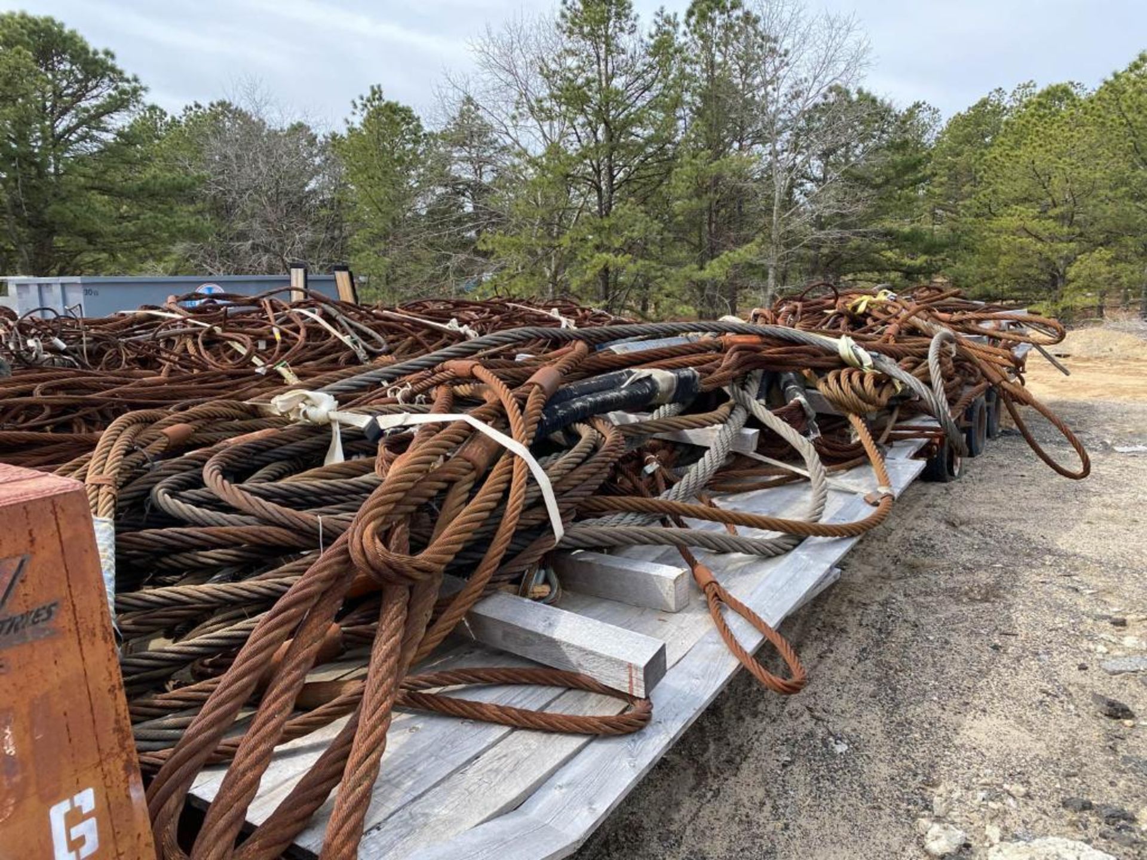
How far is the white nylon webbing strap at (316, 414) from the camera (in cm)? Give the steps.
Edge pixels: (267, 404), (344, 457)
Actual size: about 24.7 cm
Size in the image = sqrt((344 - 267)^2 + (457 - 404)^2) = 93 px
Focal length: about 700 px
Depth = focal length * actual size / size in the image = 700 * 24.7 / 93 = 185.9 cm
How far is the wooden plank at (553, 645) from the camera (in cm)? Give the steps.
Edge pixels: (469, 611), (665, 675)
Actual size: about 39.6 cm
Size in the image = sqrt((665 - 469)^2 + (675 - 611)^2) = 206 px
Depth = focal length * actual size / size in the image = 700 * 39.6 / 206 = 134.6 cm
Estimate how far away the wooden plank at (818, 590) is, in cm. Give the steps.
Edge pixels: (789, 614), (840, 568)
Actual size: about 19.2 cm
Size in the image = sqrt((840 - 789)^2 + (614 - 568)^2) = 69 px
Depth = focal length * actual size / size in the image = 700 * 19.2 / 69 = 194.8 cm
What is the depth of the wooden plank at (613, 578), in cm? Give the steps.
Edge pixels: (550, 565), (691, 593)
Actual size: about 35.1 cm
Size in the image = sqrt((691 - 550)^2 + (593 - 565)^2) = 144 px
Depth = focal length * actual size / size in the image = 700 * 35.1 / 144 = 170.6 cm
